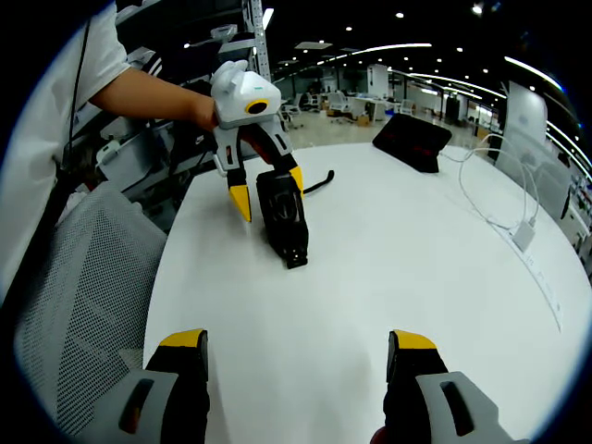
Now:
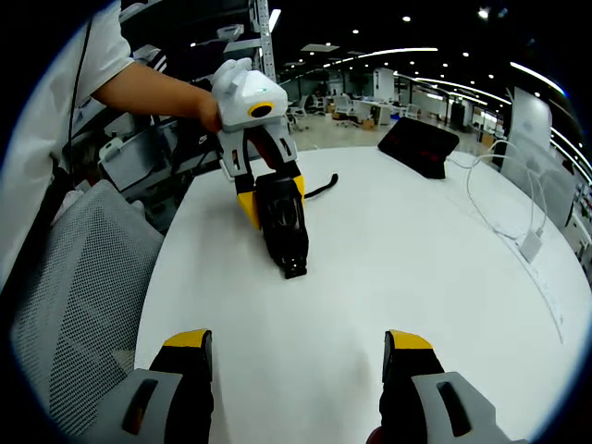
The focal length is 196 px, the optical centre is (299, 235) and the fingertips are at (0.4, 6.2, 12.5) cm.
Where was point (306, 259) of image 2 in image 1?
[306, 250]
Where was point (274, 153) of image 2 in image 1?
[270, 148]
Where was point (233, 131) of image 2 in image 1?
[229, 128]
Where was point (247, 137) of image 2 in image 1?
[241, 134]
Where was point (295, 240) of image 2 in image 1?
[296, 232]
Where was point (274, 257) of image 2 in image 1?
[275, 248]
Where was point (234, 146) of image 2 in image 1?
[228, 142]
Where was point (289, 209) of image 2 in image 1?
[290, 203]
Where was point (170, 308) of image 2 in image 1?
[176, 304]
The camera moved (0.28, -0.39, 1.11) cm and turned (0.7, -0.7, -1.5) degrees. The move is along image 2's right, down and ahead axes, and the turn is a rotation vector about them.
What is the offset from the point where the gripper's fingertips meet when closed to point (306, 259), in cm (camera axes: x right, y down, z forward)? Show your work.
Match in image 1: (306, 250)
Lens distortion: small
Without the rotation = (306, 250) rotated by (-0.7, 0.7, 1.5) degrees = (308, 253)
Parallax in y = 253 - 259 = -6 px, too small to triangulate
Depth: about 21.0 cm
Right of the camera = (x - centre x) * depth / focal length = (306 - 299) * 21.0 / 196 = 0.8 cm
Down from the camera = (y - centre y) * depth / focal length = (259 - 235) * 21.0 / 196 = 2.6 cm
From the fingertips = (right, down, depth) - fingertips = (0.8, 2.6, 21.0) - (0.4, 6.2, 12.5) = (0.4, -3.6, 8.5) cm
Between the fingers? no
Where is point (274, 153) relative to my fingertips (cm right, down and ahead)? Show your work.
Match in image 1: (270, 148)
Lens distortion: small
Without the rotation = (270, 148) rotated by (-0.7, 0.7, 1.5) degrees = (275, 150)
Parallax in y = 150 - 153 = -3 px, too small to triangulate
Depth: about 24.5 cm
Right of the camera: about -3.3 cm
Down from the camera: about -11.0 cm
From the fingertips = (right, down, depth) - fingertips = (-3.3, -11.0, 24.5) - (0.4, 6.2, 12.5) = (-3.7, -17.2, 12.0) cm
Between the fingers? no
